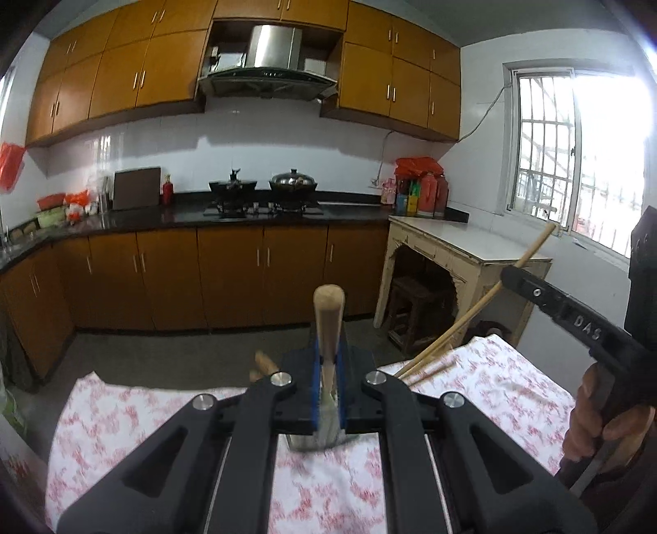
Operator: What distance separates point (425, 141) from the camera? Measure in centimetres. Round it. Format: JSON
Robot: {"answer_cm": 205}
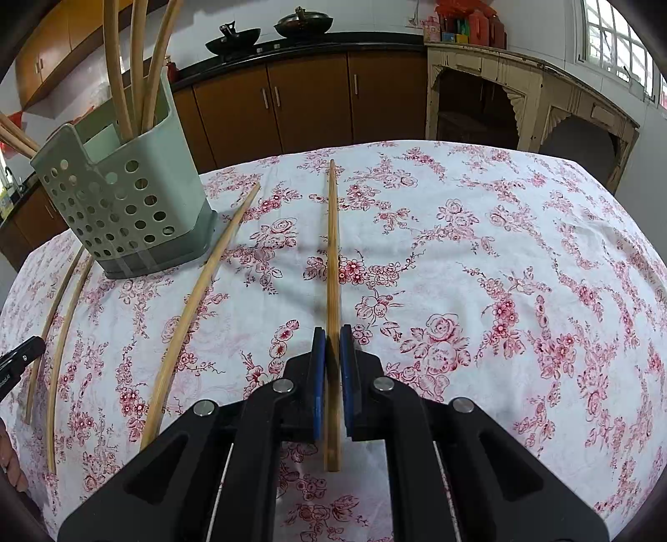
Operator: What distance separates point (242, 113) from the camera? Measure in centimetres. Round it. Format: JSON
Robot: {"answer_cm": 104}
